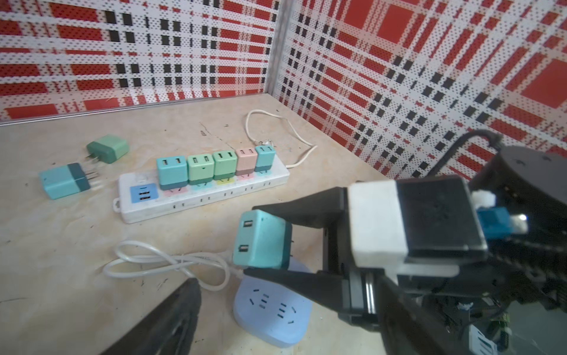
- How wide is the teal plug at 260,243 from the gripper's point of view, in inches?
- 1.8 inches
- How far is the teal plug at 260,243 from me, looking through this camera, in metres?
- 0.153 metres
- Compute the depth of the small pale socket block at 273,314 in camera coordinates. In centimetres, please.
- 24.8 centimetres
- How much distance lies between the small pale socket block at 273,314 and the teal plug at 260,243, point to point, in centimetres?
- 14.7 centimetres
